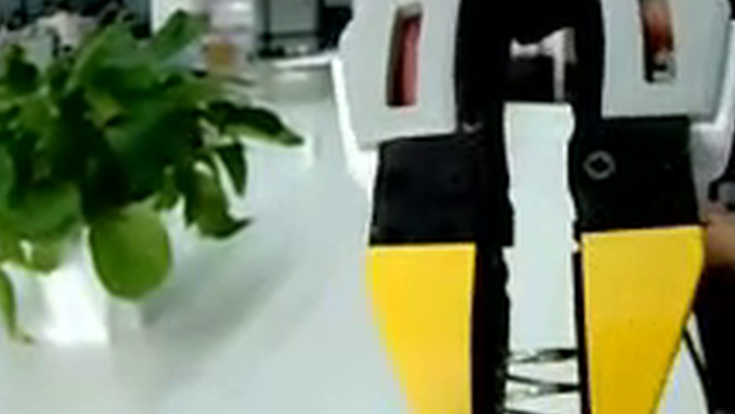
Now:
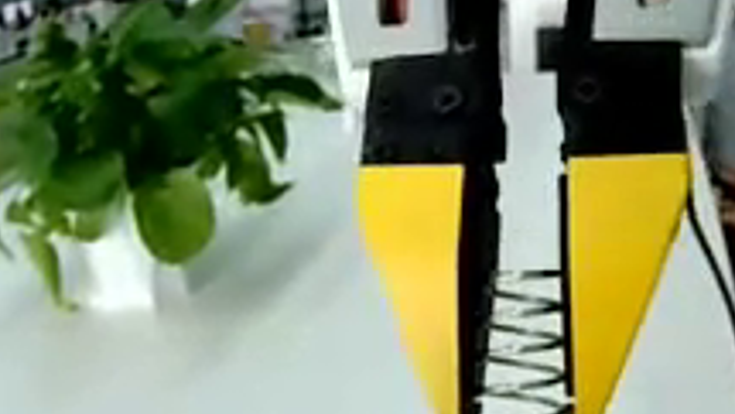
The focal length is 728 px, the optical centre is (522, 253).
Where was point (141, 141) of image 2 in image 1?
[98, 174]
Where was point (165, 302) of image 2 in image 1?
[120, 337]
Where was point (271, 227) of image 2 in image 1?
[227, 262]
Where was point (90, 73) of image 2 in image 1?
[49, 99]
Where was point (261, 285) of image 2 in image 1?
[217, 320]
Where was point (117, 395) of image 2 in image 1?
out of view
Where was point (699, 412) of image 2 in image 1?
out of view
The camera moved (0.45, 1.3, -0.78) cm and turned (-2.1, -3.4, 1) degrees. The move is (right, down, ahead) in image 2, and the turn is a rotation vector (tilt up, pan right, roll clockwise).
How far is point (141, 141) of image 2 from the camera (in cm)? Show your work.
Same point in image 1: (98, 174)
Lens distortion: too large to triangulate
Depth: about 54.2 cm
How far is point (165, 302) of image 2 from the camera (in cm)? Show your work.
Same point in image 1: (120, 337)
Lens distortion: too large to triangulate
Depth: about 65.2 cm
